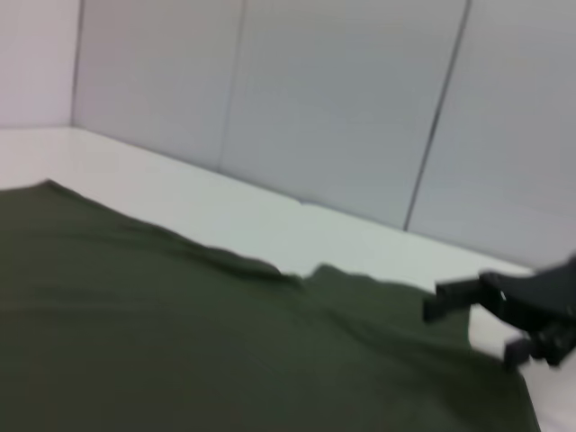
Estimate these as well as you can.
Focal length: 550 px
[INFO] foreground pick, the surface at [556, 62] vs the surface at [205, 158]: The surface at [556, 62]
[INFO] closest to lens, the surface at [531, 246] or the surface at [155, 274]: The surface at [155, 274]
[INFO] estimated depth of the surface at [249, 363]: 439 mm
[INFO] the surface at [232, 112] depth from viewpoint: 1026 mm
